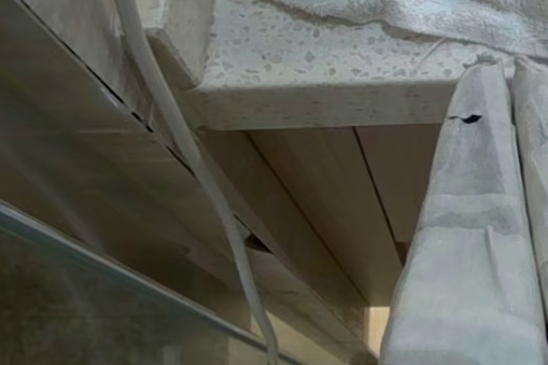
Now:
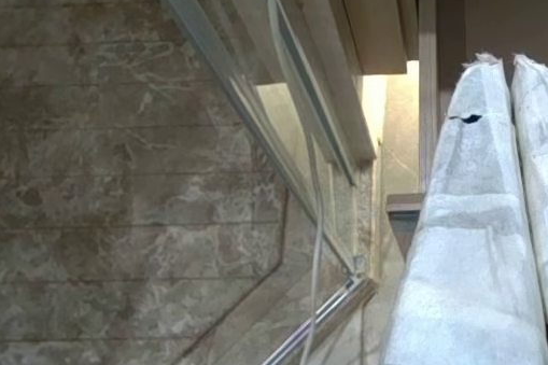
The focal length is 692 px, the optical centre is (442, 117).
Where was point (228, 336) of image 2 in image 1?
out of view
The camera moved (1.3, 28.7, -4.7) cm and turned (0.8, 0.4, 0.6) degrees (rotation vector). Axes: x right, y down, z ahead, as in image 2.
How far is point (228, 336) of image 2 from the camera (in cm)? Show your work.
Match in image 1: out of view, so can't triangulate
Depth: about 89.1 cm
